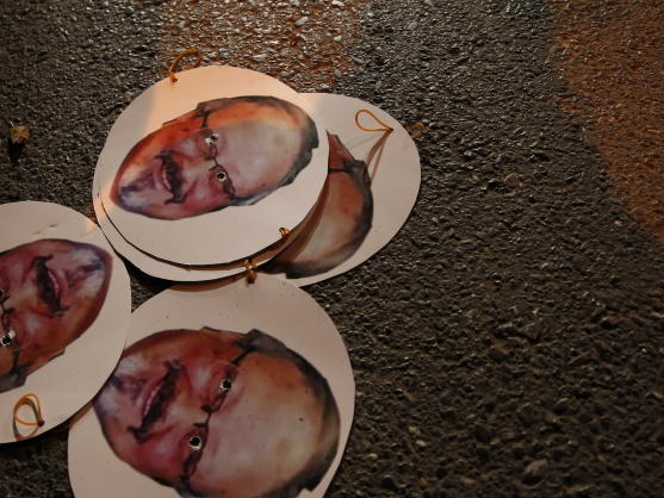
(1) pixel <223, 134> vs the printed face portrait at pixel <221, 417>, which is further away
Use a full sentence.
Solution: Given pixel <223, 134> and the printed face portrait at pixel <221, 417>, the farther one from the lens is pixel <223, 134>.
(2) Report the depth value at pixel <216, 285>. Use a full sentence.
Solution: The scene depth at pixel <216, 285> is 92.1 cm.
(3) From the camera's point of view, how much farther is pixel <29, 67> than pixel <591, 468>? Use a full sentence.
Solution: From the viewpoint, pixel <29, 67> is farther than pixel <591, 468> by approximately 30.0 cm.
(4) need distance the printed face portrait at pixel <221, 417> to pixel <29, 67>
Use a full sentence.
Solution: Between the printed face portrait at pixel <221, 417> and pixel <29, 67>, the distance is 52.4 cm.
